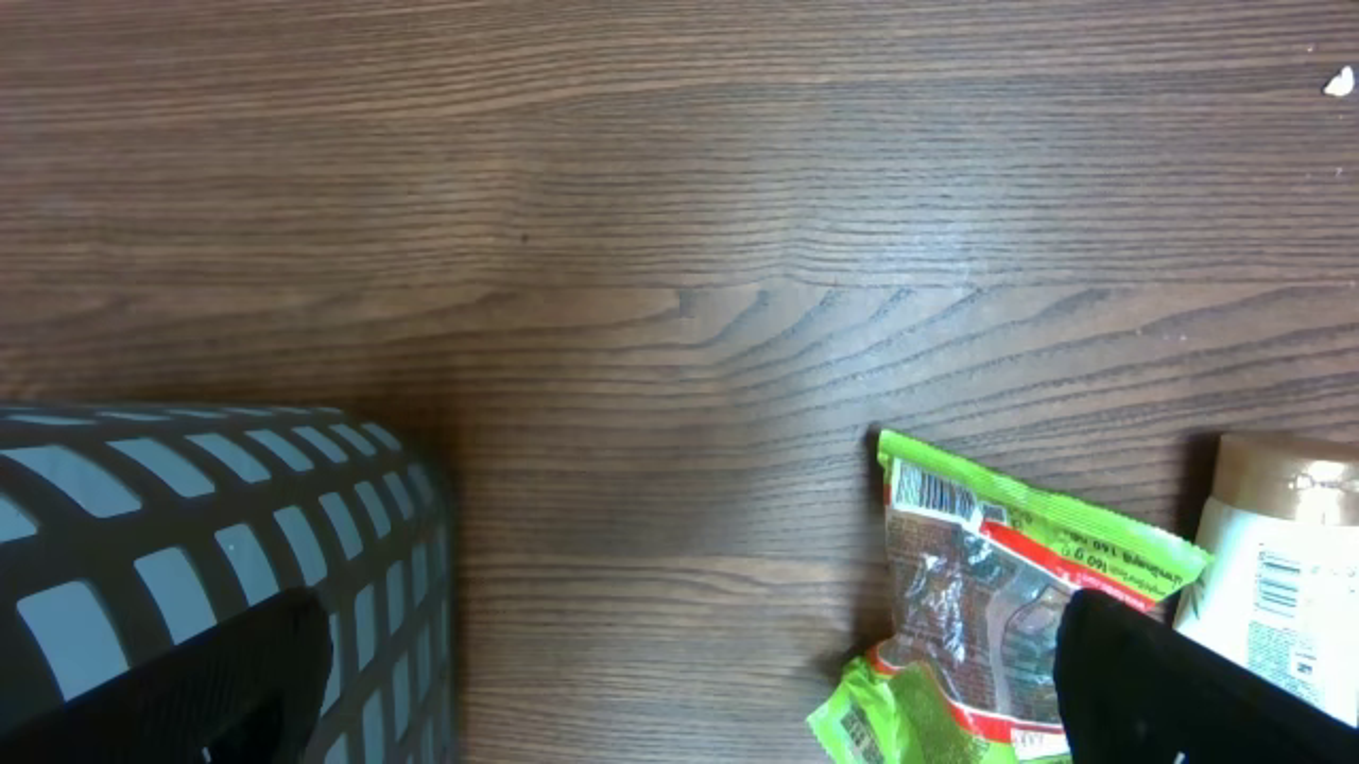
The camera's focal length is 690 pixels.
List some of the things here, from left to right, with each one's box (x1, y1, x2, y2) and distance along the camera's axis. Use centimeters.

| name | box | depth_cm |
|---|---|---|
| dark gray plastic basket | [0, 405, 454, 764] | 13.7 |
| green snack packet | [807, 431, 1210, 764] | 27.2 |
| white bottle | [1174, 433, 1359, 726] | 26.3 |

